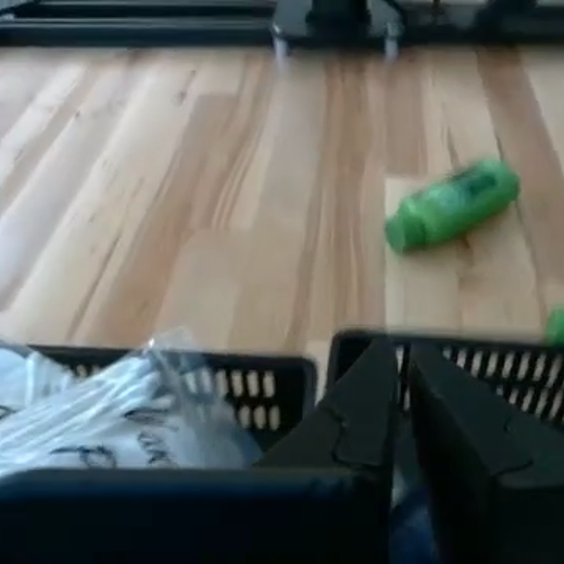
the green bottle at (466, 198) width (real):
36 mm
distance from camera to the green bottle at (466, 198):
325 mm
